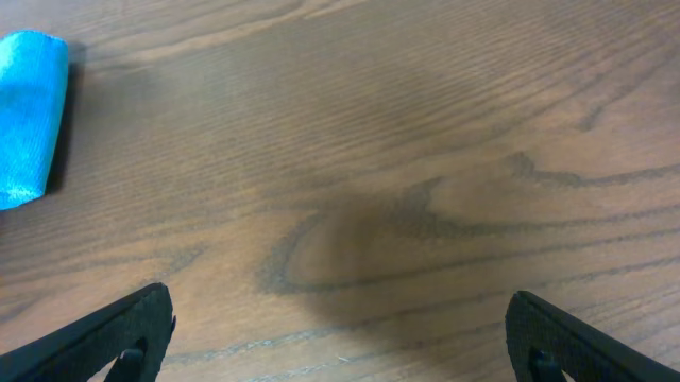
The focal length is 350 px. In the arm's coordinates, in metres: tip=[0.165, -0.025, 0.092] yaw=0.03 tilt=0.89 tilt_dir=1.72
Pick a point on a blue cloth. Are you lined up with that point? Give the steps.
Blue cloth: at (34, 53)
Going straight down, the gripper lands at: (365, 336)
Gap right in the picture ~ -0.263 m
Gap up in the picture ~ 0.211 m
Picture right, in the arm's axes = (cos(yaw), sin(yaw)) = (cos(0.03), sin(0.03)) = (1.000, 0.030)
Picture up, in the arm's axes = (-sin(yaw), cos(yaw)) = (-0.030, 1.000)
Move = gap right * picture right + gap up * picture up = -0.263 * (1.000, 0.030) + 0.211 * (-0.030, 1.000) = (-0.269, 0.203) m
New position = tip + move = (0.165, -0.025) + (-0.269, 0.203) = (-0.104, 0.178) m
Distance to move = sqrt((-0.269)**2 + 0.203**2) = 0.337 m
Lined up (within 0.02 m)? 0.337 >= 0.02, so no
